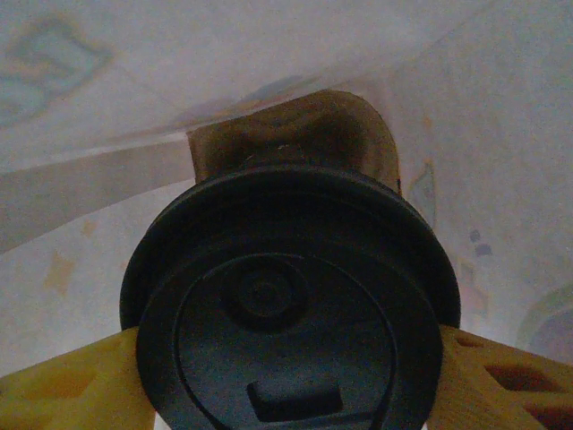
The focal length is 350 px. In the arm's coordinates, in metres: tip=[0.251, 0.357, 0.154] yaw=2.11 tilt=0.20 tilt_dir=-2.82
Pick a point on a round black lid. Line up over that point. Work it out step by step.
Round black lid: pixel (289, 290)
Going straight down, the gripper lands at: (287, 349)
Gap right in the image ~ -0.001 m
Gap up in the image ~ 0.024 m
Image right, in the arm's axes = (cos(yaw), sin(yaw)) = (cos(2.11), sin(2.11)) = (-0.513, 0.858)
Image up, in the arm's axes = (-sin(yaw), cos(yaw)) = (-0.858, -0.513)
Move = gap right * image right + gap up * image up = -0.001 * (-0.513, 0.858) + 0.024 * (-0.858, -0.513) = (-0.020, -0.013) m
New position = tip + move = (0.251, 0.357) + (-0.020, -0.013) = (0.231, 0.344) m
Length of the move = sqrt((-0.020)**2 + (-0.013)**2) = 0.024 m
Already lined up (within 0.02 m)? 0.024 >= 0.02, so no
